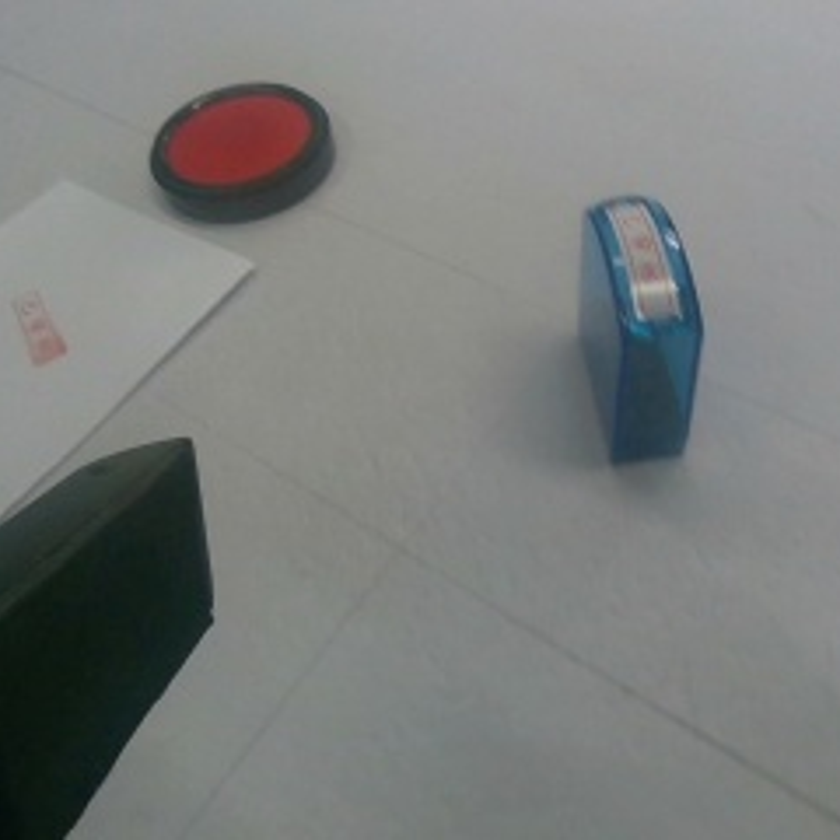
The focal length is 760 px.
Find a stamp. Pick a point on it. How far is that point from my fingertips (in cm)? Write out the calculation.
Where the fingertips would meet: pixel (573, 463), depth ≈ 11.2 cm
Stamp: pixel (645, 323), depth ≈ 17.6 cm
Forward = object depth − fingertip depth = 17.6 − 11.2 = 6.4 cm
Right of the fingertips ≈ 2.2 cm
Down from the fingertips ≈ -2.8 cm
Straight-line distance = √(forward² + right² + down²) = √(6.4² + 2.2² + (-2.8)²) = 7.3 cm
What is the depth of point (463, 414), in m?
0.227
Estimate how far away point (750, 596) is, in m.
0.191
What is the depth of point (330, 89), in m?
0.324
